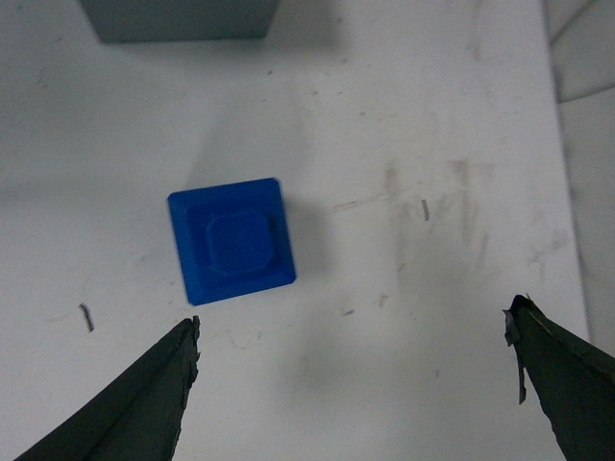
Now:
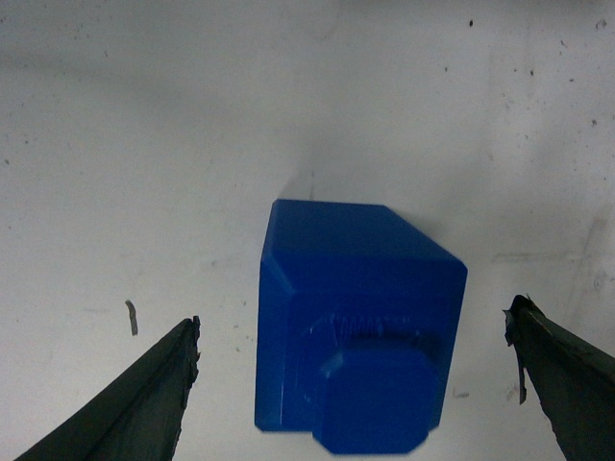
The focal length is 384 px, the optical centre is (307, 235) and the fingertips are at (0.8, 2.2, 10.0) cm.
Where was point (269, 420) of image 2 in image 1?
[193, 292]
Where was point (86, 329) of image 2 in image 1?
[50, 337]
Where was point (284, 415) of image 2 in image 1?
[202, 284]
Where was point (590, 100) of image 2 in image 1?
[355, 102]
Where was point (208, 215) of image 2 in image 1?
[130, 225]
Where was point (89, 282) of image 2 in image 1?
[46, 299]
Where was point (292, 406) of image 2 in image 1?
[204, 277]
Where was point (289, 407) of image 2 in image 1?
[201, 276]
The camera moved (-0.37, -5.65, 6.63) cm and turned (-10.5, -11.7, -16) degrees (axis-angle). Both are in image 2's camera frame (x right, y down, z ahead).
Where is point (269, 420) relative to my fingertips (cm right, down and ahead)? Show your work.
In image 1: (193, 292)
Lens distortion: small
With the camera's turn undone = (193, 292) rotated by (10.5, 11.7, 16) degrees = (273, 200)
Shift in y = 200 − 420 = -220 px
Pixels from centre = 200 − 235 = -35 px
Depth = (focal length × move down − pixels from centre × move ahead) / shift = (384 × (-5.65) − (-35) × 6.63) / (-220) = (-2169.6 − (-232.05)) / (-220) = -1937.55 / (-220) = 8.8 cm
Right of the camera = (x − centre x) × depth / focal length = (269 − 307) × 8.8 / 384 = -0.9 cm
Down from the camera = (y − centre y) × depth / focal length = (420 − 235) × 8.8 / 384 = 4.2 cm
From the fingertips = (right, down, depth) − fingertips = (-0.9, 4.2, 8.8) − (0.8, 2.2, 10.0) = (-1.7, 2.0, -1.2) cm
Between the fingers? maybe
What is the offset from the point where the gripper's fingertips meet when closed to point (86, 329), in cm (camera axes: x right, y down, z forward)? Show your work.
In image 1: (50, 337)
Lens distortion: small
With the camera's turn undone = (50, 337) rotated by (10.5, 11.7, 16) degrees = (147, 203)
Shift in y = 203 − 329 = -126 px
Pixels from centre = 203 − 235 = -32 px
Depth = (focal length × move down − pixels from centre × move ahead) / shift = (384 × (-5.65) − (-32) × 6.63) / (-126) = (-2169.6 − (-212.16)) / (-126) = -1957.44 / (-126) = 15.5 cm
Right of the camera = (x − centre x) × depth / focal length = (86 − 307) × 15.5 / 384 = -8.9 cm
Down from the camera = (y − centre y) × depth / focal length = (329 − 235) × 15.5 / 384 = 3.8 cm
From the fingertips = (right, down, depth) − fingertips = (-8.9, 3.8, 15.5) − (0.8, 2.2, 10.0) = (-9.7, 1.6, 5.5) cm
Between the fingers? no
